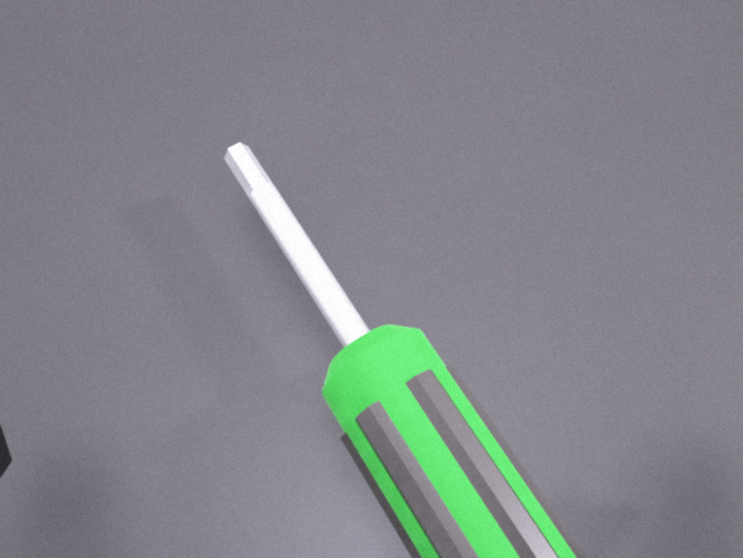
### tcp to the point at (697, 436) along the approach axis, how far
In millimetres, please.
about 11 mm

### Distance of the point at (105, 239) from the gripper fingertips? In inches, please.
about 2.5 in

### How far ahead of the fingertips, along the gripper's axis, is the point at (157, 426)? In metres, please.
about 0.012 m

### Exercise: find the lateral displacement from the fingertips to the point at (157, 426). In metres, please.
0.036 m left

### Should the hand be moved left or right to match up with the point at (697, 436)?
right

